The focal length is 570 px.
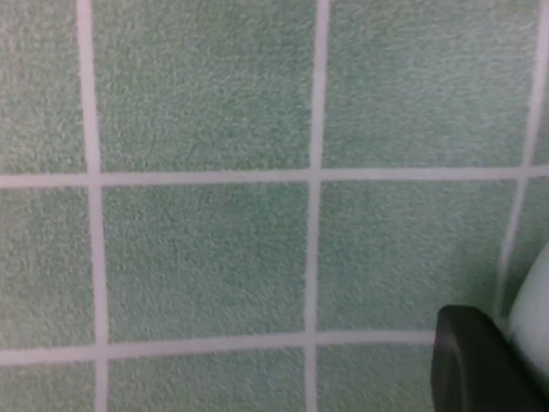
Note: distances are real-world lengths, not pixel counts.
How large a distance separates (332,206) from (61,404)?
76 mm

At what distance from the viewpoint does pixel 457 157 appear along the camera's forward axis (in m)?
0.128

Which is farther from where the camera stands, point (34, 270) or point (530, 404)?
point (34, 270)

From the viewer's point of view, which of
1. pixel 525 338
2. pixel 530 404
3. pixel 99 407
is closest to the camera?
pixel 530 404

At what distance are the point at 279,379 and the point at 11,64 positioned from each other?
3.53 inches

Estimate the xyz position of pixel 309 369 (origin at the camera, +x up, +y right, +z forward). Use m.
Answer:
(-0.039, 0.008, 0.137)

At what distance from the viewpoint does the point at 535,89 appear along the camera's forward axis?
0.126m

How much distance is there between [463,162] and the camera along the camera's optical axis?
12.9cm

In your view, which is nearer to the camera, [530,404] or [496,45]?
[530,404]

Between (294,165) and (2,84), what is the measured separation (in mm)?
60

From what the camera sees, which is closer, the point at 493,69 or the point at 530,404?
the point at 530,404

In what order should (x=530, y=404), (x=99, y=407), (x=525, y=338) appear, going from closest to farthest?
(x=530, y=404) → (x=525, y=338) → (x=99, y=407)

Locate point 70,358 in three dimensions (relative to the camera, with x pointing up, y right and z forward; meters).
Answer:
(-0.034, -0.045, 0.129)

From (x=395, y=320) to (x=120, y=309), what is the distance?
6.4 cm

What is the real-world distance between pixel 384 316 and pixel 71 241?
0.240 ft

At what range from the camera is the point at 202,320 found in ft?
0.428

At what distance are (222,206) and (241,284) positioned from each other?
1.9cm

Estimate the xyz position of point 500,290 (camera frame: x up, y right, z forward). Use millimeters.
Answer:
(-20, 55, 139)

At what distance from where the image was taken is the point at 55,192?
119 mm

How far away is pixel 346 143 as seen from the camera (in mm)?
124

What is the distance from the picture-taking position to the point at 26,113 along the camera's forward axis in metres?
0.114

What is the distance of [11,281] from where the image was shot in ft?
0.402

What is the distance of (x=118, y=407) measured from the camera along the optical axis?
0.133 meters
